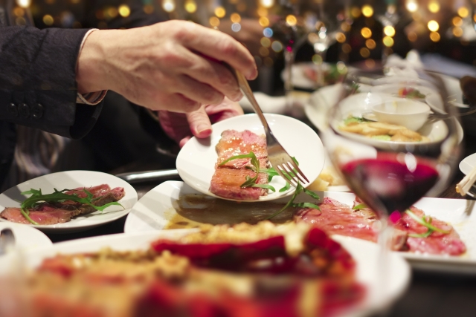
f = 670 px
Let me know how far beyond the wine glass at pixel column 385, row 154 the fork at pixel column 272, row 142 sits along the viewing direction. 21.4 cm
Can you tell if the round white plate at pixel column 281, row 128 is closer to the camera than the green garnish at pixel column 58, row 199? no
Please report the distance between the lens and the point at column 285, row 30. 111.4 cm
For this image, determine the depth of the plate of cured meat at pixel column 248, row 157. 73.9 cm
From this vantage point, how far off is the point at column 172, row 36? 62.3 cm
